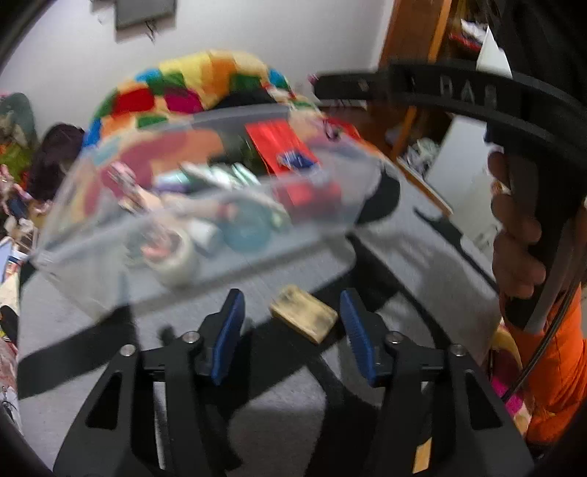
small wooden block pixel: (305, 314)
pixel (115, 197) vs the grey cloth seen at (257, 422) farther: pixel (115, 197)
